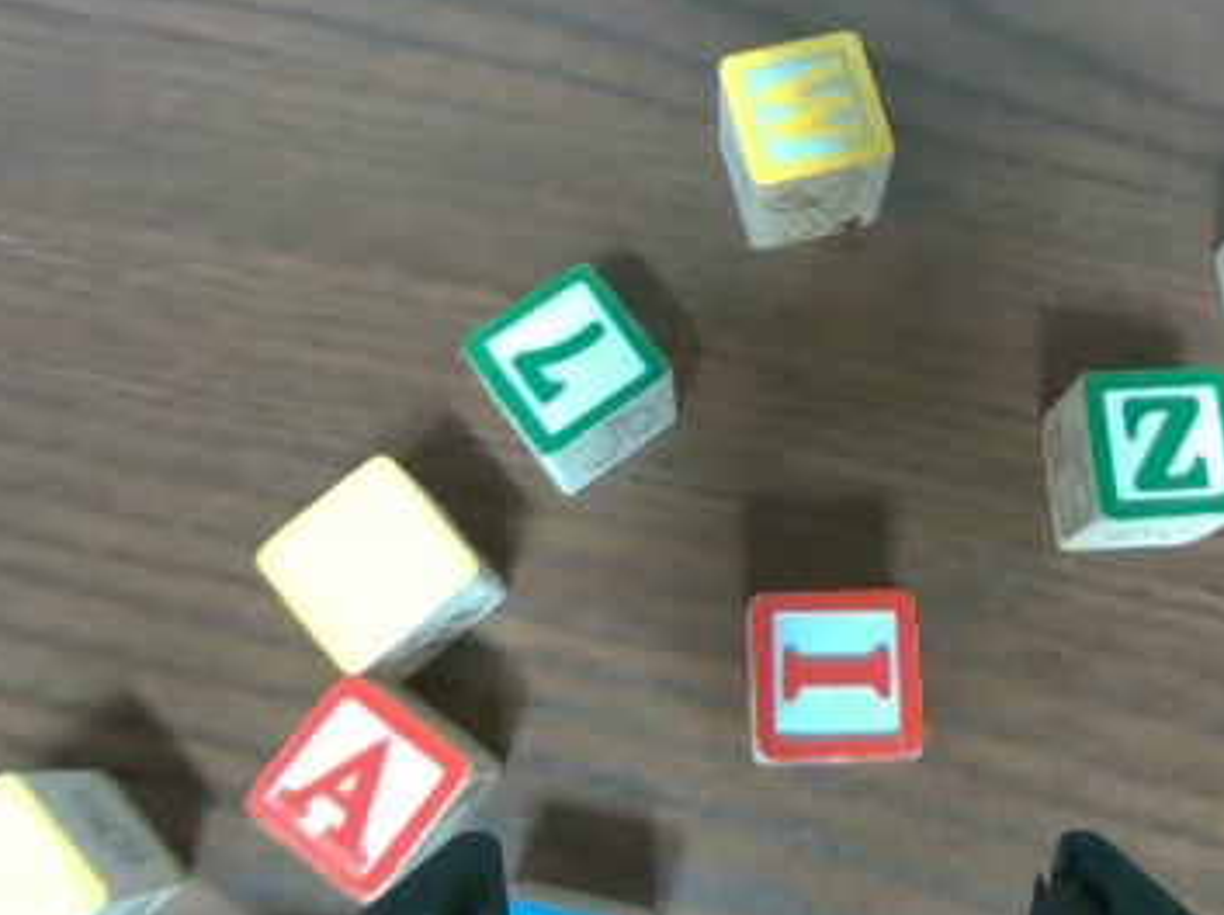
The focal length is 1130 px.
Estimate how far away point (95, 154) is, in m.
0.255
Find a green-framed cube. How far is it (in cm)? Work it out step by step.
Pixel: (566, 362)
Edges: (511, 424), (639, 330)
Span in the image = sqrt((639 - 511)^2 + (424 - 330)^2) = 159 px
Physical span ≈ 3.0 cm
Distance = focal length * physical span / span in the image = 1130 * 3.0 / 159 = 21.3 cm
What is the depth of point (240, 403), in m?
0.243
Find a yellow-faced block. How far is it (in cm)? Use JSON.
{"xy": [5, 902], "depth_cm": 19.0}
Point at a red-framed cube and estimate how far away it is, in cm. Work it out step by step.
Pixel: (837, 687)
Edges: (750, 675), (920, 675)
Span in the image = 920 - 750 = 170 px
Physical span ≈ 3.1 cm
Distance = focal length * physical span / span in the image = 1130 * 3.1 / 170 = 20.6 cm
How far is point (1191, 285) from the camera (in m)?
0.256
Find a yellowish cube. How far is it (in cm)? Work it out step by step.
Pixel: (806, 136)
Edges: (786, 46), (826, 233)
Span in the image = sqrt((826 - 786)^2 + (233 - 46)^2) = 191 px
Physical span ≈ 4.0 cm
Distance = focal length * physical span / span in the image = 1130 * 4.0 / 191 = 23.7 cm
